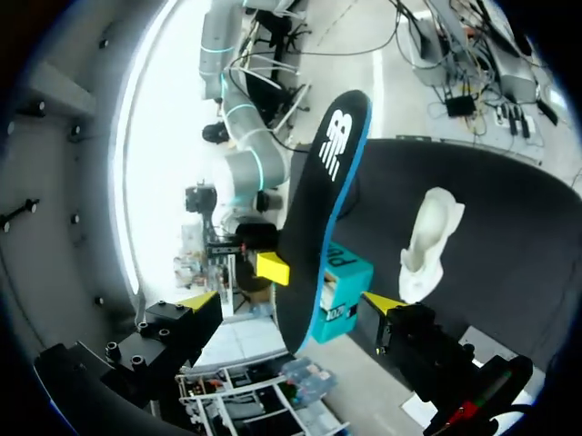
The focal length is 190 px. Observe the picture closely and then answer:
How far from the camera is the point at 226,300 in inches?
129.53

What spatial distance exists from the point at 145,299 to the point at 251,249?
420.7 centimetres

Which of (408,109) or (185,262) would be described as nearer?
(408,109)

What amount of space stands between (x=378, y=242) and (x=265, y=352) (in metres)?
2.958

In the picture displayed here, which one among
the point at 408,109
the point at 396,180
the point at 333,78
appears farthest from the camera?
the point at 333,78

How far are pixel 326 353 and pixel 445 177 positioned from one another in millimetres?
2389

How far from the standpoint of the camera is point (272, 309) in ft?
11.190

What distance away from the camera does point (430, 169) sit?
1.226 feet

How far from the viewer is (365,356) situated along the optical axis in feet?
4.792

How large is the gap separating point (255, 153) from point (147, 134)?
119.23 inches

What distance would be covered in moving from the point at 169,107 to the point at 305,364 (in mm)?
4327

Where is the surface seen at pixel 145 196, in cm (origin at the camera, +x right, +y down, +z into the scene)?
(-232.9, -43.1, 238.9)

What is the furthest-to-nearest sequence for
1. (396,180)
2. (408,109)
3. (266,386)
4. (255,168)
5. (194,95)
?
(194,95) > (266,386) > (408,109) > (396,180) > (255,168)

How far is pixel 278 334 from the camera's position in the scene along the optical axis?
3.030 m

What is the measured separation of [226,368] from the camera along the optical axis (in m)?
2.199

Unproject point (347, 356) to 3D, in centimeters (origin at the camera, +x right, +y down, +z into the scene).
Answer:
(60.5, 145.1, 166.3)

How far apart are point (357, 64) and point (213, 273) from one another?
3.654m

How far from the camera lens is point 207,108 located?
2432 mm

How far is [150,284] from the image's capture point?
2.839m

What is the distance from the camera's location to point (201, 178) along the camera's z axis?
2.733 m

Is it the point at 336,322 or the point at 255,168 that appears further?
the point at 336,322

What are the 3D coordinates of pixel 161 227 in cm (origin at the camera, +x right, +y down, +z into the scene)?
(-216.9, 6.5, 265.5)

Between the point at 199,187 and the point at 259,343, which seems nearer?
the point at 199,187
